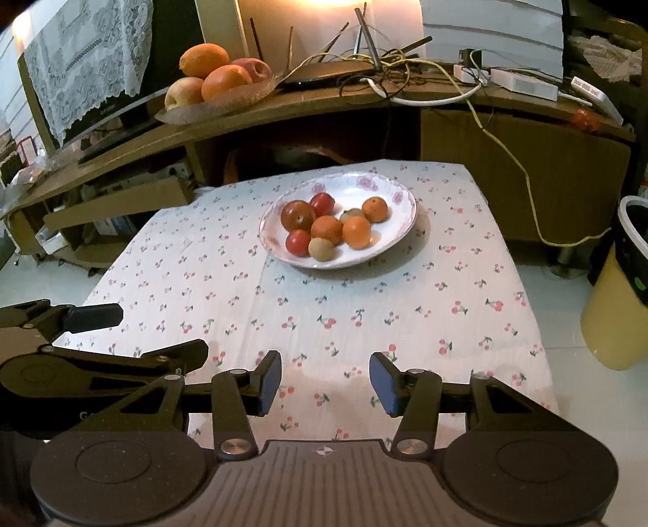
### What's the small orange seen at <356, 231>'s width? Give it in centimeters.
3cm wide.

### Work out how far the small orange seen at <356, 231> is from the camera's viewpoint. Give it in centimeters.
Approximately 30cm.

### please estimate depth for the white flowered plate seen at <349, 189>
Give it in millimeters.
That's 388mm.

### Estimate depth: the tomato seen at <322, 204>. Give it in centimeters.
It's about 36cm away.

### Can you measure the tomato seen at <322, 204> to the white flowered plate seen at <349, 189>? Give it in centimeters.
roughly 6cm

